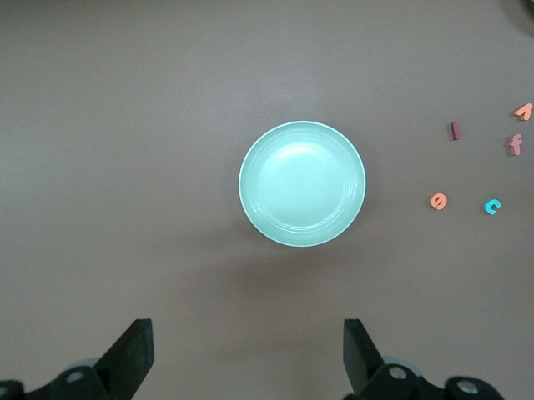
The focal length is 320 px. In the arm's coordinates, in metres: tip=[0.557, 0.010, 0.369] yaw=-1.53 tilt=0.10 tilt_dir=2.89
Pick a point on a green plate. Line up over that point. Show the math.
Green plate: at (303, 172)
Where the gripper would land: (269, 201)
Error right in the image ≈ 0.055 m
Error up in the image ≈ 0.046 m
Image right, in the arm's axes = (cos(yaw), sin(yaw)) = (cos(-1.53), sin(-1.53)) = (0.041, -0.999)
Image up, in the arm's axes = (-sin(yaw), cos(yaw)) = (0.999, 0.041)
Move = error right × image right + error up × image up = 0.055 × (0.041, -0.999) + 0.046 × (0.999, 0.041) = (0.048, -0.053) m
New position = tip + move = (0.557, 0.010) + (0.048, -0.053) = (0.605, -0.043) m
Distance to move = √(0.048² + (-0.053)²) = 0.072 m
Lined up before the move (within 0.02 m)? 0.072 ≥ 0.02, so no
